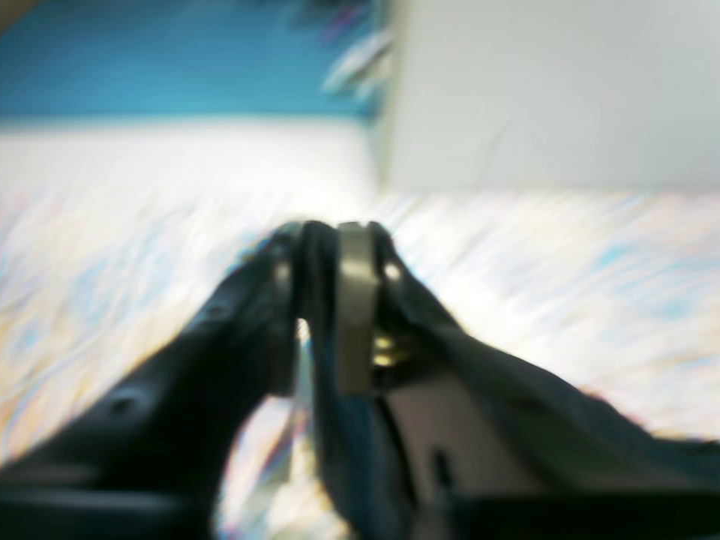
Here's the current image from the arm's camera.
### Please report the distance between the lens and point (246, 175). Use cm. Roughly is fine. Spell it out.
Forty-seven centimetres.

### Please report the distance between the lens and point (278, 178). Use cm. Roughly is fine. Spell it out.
Forty-eight centimetres.

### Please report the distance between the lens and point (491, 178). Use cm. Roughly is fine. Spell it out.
Forty-six centimetres.

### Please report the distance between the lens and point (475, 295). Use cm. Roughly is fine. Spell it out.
Thirty-eight centimetres.

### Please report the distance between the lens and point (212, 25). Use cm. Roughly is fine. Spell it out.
Sixty-six centimetres.

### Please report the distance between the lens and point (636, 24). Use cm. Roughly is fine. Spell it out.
Thirty-three centimetres.

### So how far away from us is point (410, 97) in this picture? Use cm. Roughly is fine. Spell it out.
Thirty-seven centimetres.

